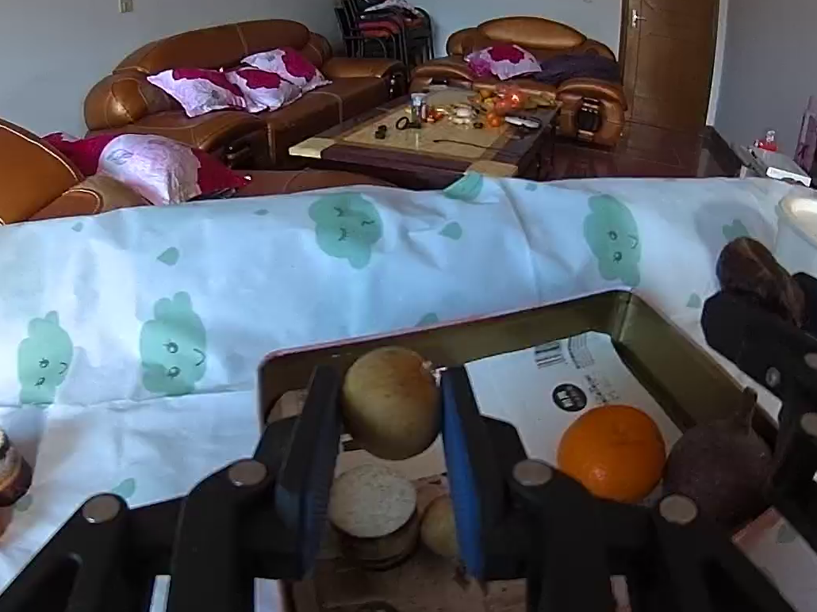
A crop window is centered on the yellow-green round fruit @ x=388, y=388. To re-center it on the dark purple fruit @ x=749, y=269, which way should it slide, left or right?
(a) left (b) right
(b)
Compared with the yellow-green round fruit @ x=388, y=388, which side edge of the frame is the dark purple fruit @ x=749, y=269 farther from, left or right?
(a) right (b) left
(b)
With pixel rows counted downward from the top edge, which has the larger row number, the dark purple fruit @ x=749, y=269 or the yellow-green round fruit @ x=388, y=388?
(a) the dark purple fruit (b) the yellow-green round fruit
(b)
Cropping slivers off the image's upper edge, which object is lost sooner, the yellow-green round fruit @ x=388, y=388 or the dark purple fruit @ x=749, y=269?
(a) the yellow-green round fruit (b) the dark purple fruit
(b)
